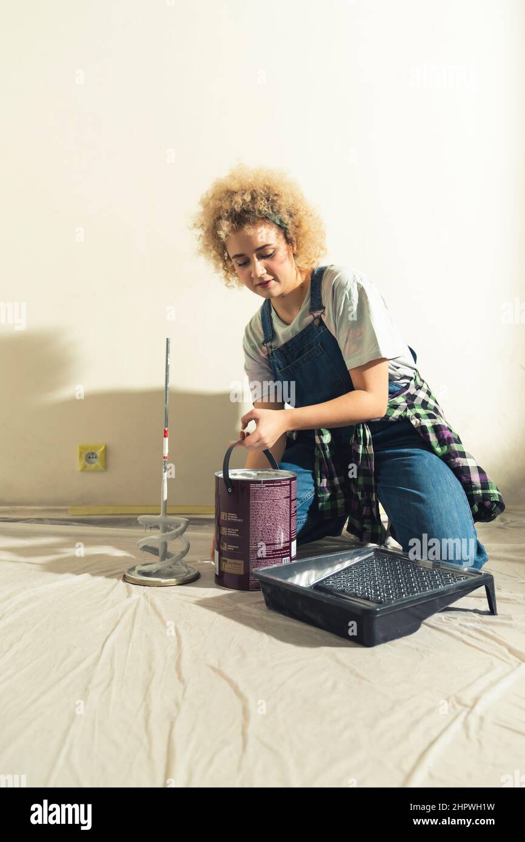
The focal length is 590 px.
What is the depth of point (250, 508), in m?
1.11
